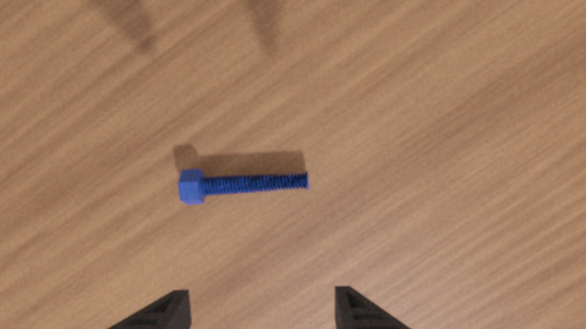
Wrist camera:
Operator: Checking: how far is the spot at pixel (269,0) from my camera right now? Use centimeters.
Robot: ~15.5 centimeters
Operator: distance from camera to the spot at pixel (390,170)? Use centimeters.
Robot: ~16.9 centimeters
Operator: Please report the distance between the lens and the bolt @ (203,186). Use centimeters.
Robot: ~16.1 centimeters
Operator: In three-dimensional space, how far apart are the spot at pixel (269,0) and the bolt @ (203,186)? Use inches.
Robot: ~3.0 inches
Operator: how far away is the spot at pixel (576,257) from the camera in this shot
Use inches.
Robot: ~7.0 inches
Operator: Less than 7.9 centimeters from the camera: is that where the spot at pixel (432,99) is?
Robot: no
